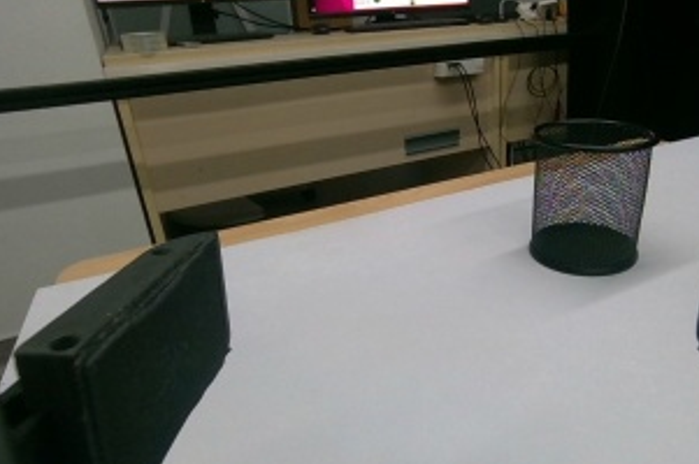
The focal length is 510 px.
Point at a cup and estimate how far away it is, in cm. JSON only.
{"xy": [593, 151], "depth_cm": 33.0}
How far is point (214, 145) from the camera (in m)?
1.406
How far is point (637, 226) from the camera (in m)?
0.369
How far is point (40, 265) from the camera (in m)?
1.283
